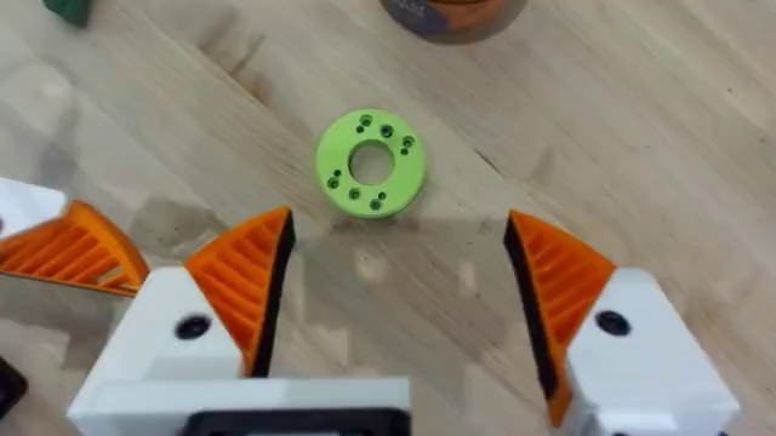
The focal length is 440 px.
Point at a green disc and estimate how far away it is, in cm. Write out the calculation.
Position in the image: (367, 126)
Endpoints: (371, 109), (371, 217)
Size in the image = 217 − 109 = 108 px
Physical size ≈ 8.8 cm
Depth = focal length × physical size ÷ size in the image = 440 × 8.8 ÷ 108 = 35.9 cm
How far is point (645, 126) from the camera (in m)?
0.392
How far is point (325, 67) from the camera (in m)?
0.380
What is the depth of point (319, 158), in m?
0.357
